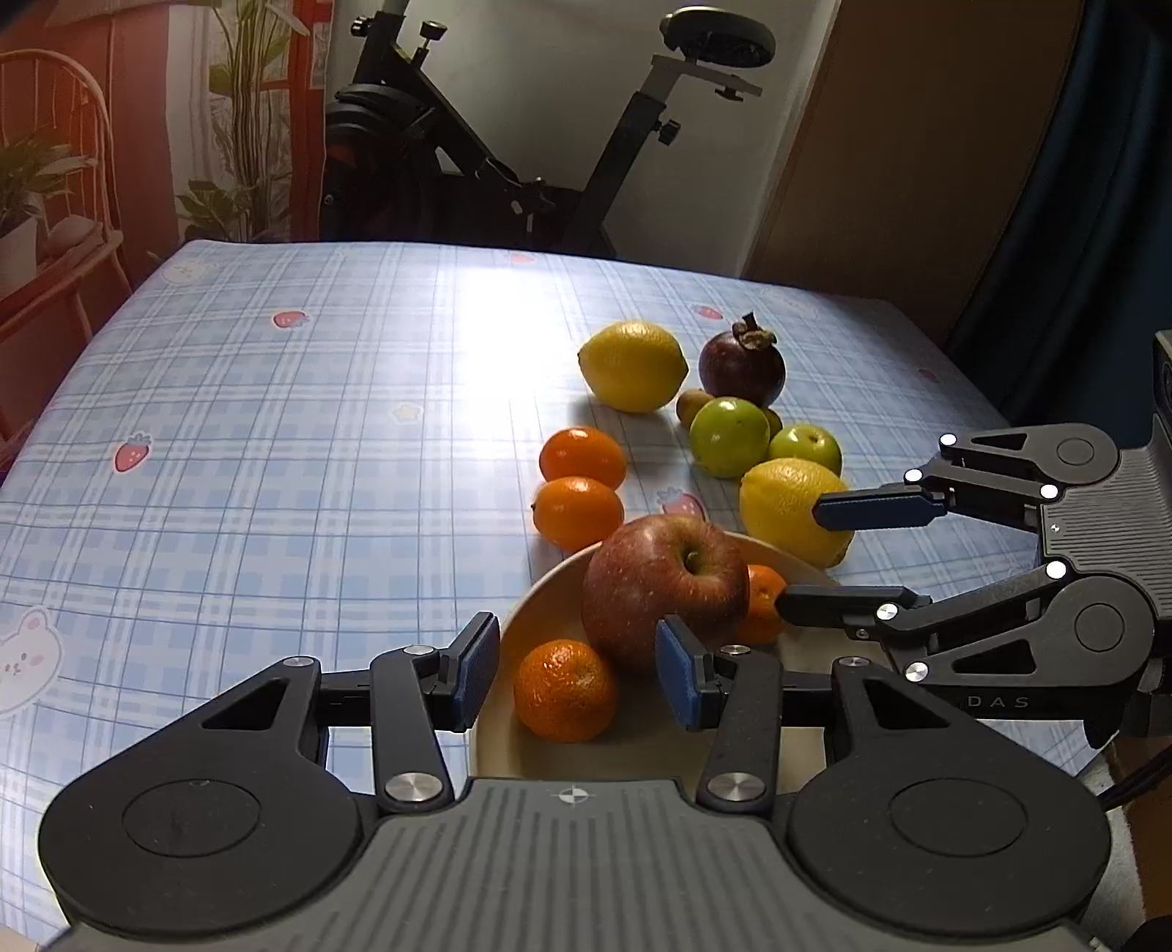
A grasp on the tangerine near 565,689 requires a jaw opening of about 0.036 m.
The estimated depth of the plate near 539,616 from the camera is 0.204 m.
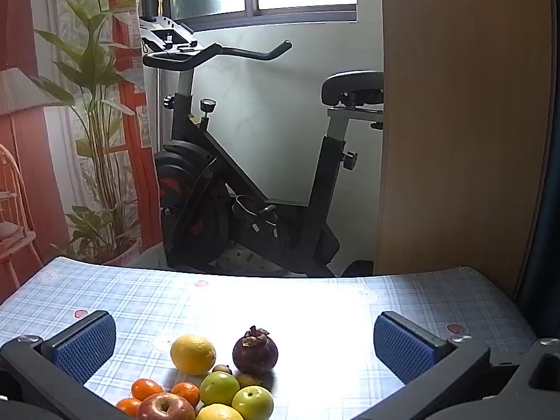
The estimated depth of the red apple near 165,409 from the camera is 0.401 m.
